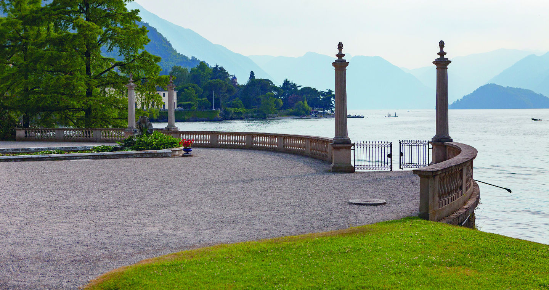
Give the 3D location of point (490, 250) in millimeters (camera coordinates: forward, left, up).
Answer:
(6719, -3119, -1522)

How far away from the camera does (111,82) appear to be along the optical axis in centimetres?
3812

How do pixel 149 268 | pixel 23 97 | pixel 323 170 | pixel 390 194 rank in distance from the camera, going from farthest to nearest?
pixel 23 97
pixel 323 170
pixel 390 194
pixel 149 268

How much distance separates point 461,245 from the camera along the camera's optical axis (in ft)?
22.5

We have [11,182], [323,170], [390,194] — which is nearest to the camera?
[390,194]

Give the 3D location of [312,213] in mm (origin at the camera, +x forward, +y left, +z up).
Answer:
(9539, -786, -1395)

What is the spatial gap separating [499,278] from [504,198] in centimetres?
2386

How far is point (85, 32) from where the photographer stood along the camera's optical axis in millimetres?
35250

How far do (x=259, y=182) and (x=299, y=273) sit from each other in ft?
27.6

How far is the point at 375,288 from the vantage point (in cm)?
527

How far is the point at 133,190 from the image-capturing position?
12.7 metres

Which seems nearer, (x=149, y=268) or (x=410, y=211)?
(x=149, y=268)

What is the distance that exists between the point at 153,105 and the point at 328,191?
3082 centimetres

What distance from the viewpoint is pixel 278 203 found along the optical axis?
34.9 feet

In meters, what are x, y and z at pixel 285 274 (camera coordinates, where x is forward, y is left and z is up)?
(5.63, -0.13, -1.57)

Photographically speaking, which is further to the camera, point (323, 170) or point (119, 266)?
point (323, 170)

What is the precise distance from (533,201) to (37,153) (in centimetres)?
2656

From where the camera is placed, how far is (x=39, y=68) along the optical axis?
3647 centimetres

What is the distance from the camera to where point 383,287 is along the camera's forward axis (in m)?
5.30

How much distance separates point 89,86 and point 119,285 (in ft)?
115

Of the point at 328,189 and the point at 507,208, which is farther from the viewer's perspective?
the point at 507,208

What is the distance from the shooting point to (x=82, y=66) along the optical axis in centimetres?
3656

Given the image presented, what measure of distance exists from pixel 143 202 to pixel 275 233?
4.41 metres
